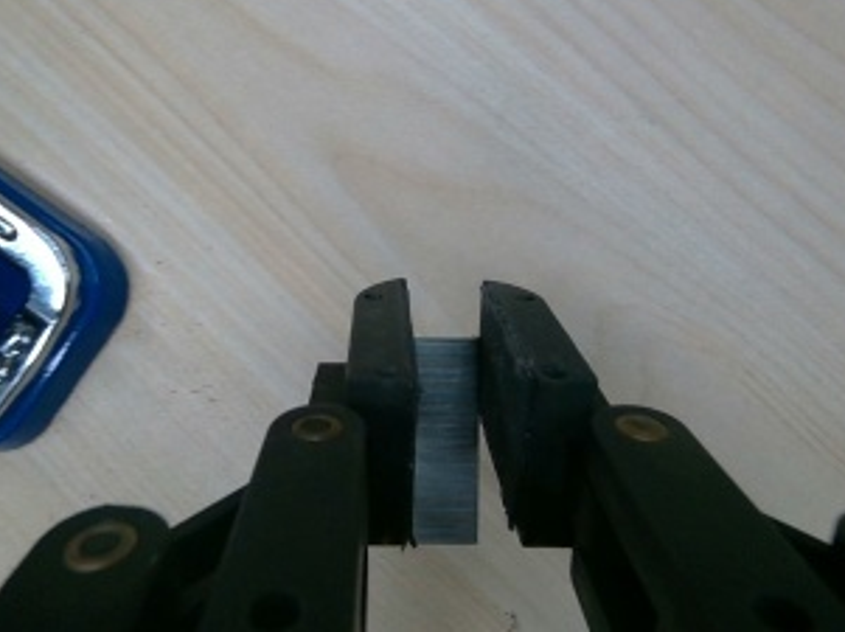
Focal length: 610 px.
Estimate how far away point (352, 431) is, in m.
0.07
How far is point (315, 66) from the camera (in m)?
0.15
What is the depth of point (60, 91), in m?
0.15
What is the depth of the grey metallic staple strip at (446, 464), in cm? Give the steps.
Physical size ~ 3.2 cm
Edges: (446, 338), (446, 543)
Size in the image = 543 - 338 = 205 px
Depth = focal length * physical size / size in the image = 610 * 3.2 / 205 = 9.5 cm
